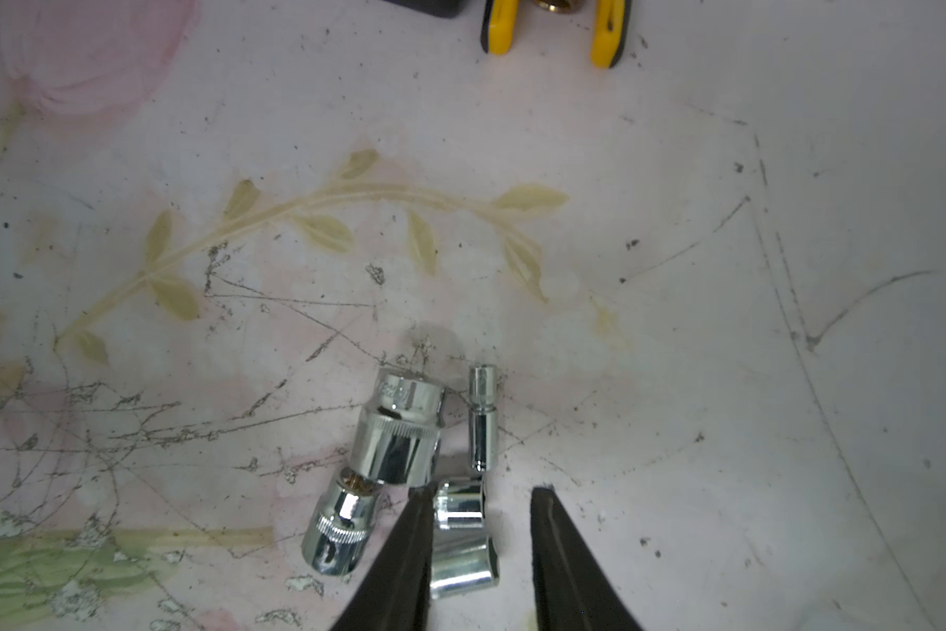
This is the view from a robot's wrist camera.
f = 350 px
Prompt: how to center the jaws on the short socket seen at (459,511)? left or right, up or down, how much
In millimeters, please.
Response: Slide 8 mm to the left and 33 mm down.

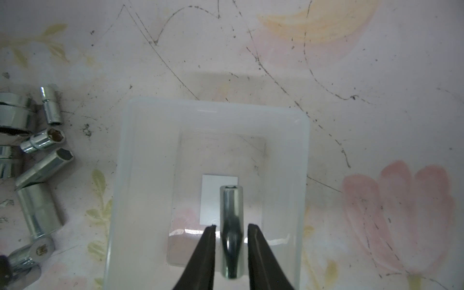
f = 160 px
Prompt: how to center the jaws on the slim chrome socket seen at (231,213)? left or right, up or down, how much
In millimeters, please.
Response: Slide 0 mm to the right and 18 mm up.

